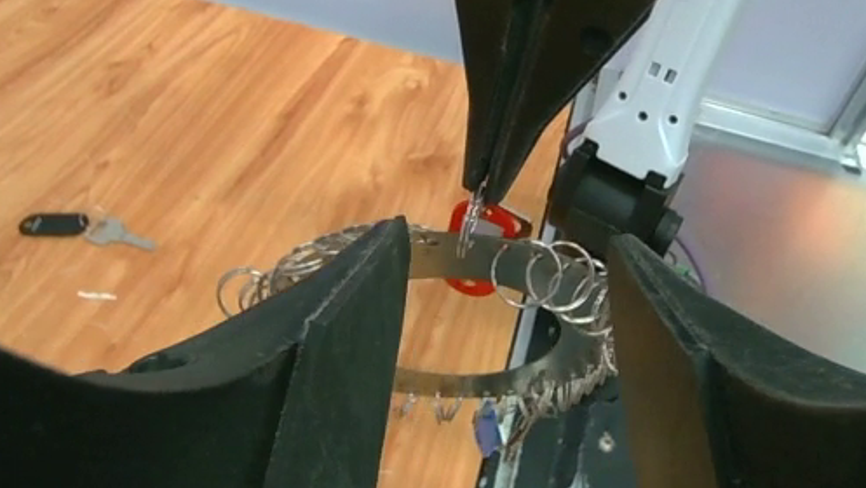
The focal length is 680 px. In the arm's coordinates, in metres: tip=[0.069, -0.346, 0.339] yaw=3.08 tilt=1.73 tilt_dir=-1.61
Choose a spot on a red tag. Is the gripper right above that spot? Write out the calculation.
Red tag: pixel (514, 227)
Spot straight below the gripper: below the image
Offset right in the image ≈ 0.008 m
Offset up in the image ≈ 0.050 m
Image right, in the arm's axes = (cos(yaw), sin(yaw)) = (cos(3.08), sin(3.08)) = (-0.998, 0.062)
Image up, in the arm's axes = (-sin(yaw), cos(yaw)) = (-0.062, -0.998)
Move = offset right × image right + offset up × image up = 0.008 × (-0.998, 0.062) + 0.050 × (-0.062, -0.998) = (-0.011, -0.049) m
New position = tip + move = (0.069, -0.346) + (-0.011, -0.049) = (0.058, -0.395) m
Length of the move = √((-0.011)² + (-0.049)²) = 0.050 m
Lined up (within 0.02 m)? 0.050 ≥ 0.02, so no
